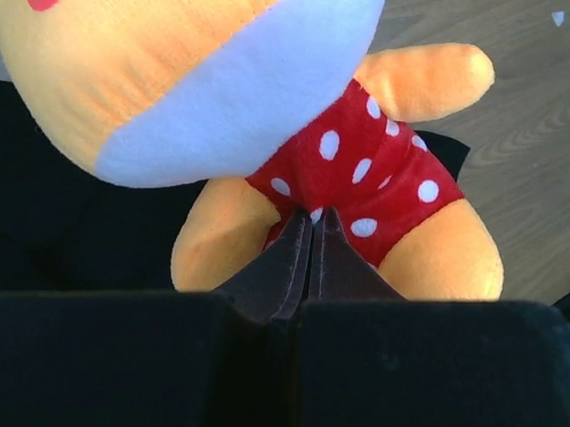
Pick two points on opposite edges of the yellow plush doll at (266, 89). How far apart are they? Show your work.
Actual size ≈ 12.1 cm
Endpoints: (18, 89), (487, 89)
Apparent size = 487 − 18 = 469 px
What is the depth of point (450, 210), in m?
0.151
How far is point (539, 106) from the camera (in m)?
0.439
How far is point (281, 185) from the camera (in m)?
0.135
